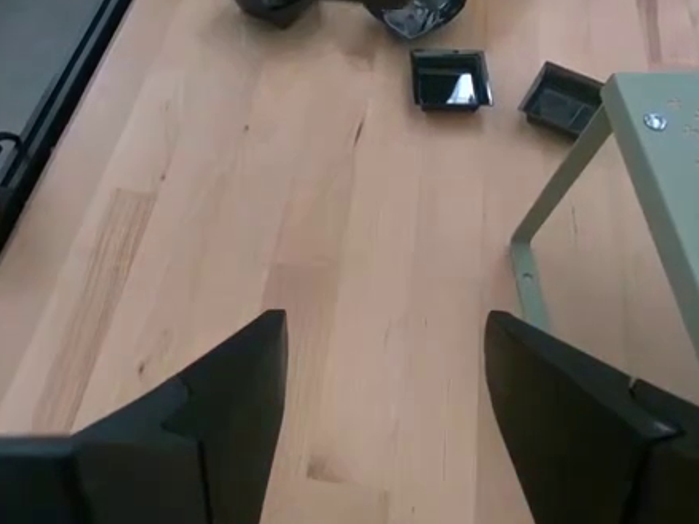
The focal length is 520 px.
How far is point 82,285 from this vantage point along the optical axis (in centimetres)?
33.7

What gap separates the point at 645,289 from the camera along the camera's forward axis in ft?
1.146

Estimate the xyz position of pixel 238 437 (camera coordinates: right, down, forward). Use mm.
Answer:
(-15, 24, 70)

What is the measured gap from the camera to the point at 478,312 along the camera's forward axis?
33.7cm

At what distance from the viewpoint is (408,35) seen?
0.434m

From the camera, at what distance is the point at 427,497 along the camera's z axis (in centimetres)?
28.6

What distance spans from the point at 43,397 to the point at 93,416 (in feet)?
0.111

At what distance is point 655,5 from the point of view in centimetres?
48.6

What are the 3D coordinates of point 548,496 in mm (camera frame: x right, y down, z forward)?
(31, 37, 82)

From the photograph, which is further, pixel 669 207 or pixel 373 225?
pixel 373 225

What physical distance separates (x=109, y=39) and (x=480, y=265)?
380 mm

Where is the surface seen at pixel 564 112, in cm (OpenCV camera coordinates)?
(16.9, -11.8, 40.7)

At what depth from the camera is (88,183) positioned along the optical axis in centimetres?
37.4

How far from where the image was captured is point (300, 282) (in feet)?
1.123

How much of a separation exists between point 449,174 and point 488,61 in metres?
0.129

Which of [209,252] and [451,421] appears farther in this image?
[209,252]

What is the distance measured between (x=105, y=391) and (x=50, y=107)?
0.817 ft

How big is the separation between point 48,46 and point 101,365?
1393 millimetres

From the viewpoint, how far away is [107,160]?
1.260ft

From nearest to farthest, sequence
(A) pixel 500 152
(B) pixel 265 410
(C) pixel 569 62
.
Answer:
1. (B) pixel 265 410
2. (A) pixel 500 152
3. (C) pixel 569 62

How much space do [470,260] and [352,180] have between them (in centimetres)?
10.3

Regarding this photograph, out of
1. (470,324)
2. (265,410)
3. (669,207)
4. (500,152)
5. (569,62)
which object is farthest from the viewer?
(569,62)

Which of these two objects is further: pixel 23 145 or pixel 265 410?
pixel 23 145
